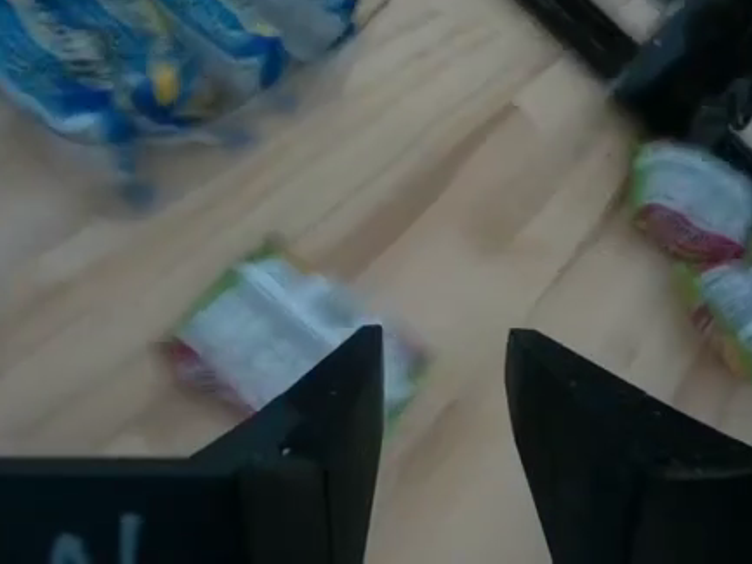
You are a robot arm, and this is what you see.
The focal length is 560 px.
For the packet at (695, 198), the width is 0.12 meters.
